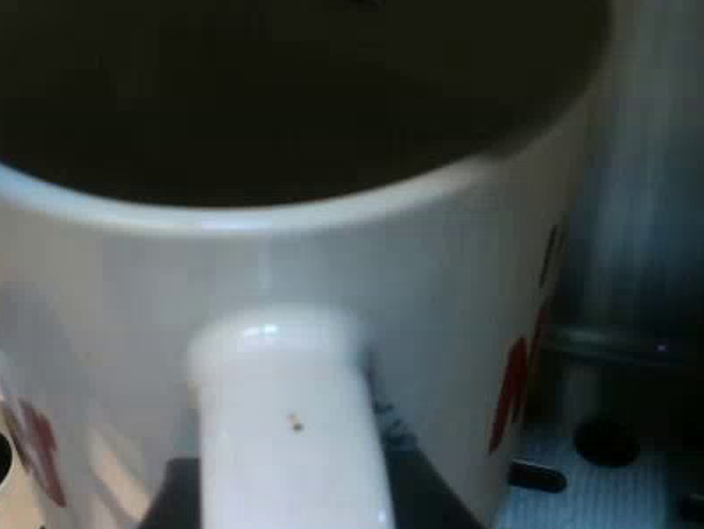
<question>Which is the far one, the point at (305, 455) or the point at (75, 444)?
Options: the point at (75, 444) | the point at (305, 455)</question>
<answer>the point at (75, 444)</answer>
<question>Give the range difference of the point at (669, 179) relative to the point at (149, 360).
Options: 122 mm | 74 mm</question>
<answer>74 mm</answer>
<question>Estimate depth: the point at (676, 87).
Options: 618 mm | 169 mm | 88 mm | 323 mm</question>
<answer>169 mm</answer>
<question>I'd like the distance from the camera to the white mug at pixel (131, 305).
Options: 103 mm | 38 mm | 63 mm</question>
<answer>103 mm</answer>
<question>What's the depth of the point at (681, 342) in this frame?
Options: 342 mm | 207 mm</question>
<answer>207 mm</answer>
